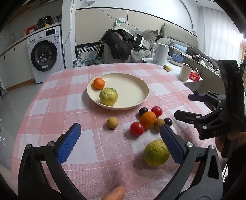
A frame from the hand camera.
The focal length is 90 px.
Of the small orange at 99,83 and the yellow-green citrus at 156,152, nearest the camera position is the yellow-green citrus.
From the look of it, the green-yellow citrus at 108,97 is 27 cm from the camera.
The surface at 57,94 lies at roughly 34 cm from the camera.
A straight line from the green-yellow citrus at 108,97 to the cream plate at 132,90 would be 14 cm long.
From where the picture was taken, the washing machine at 44,54 is about 117 cm away.
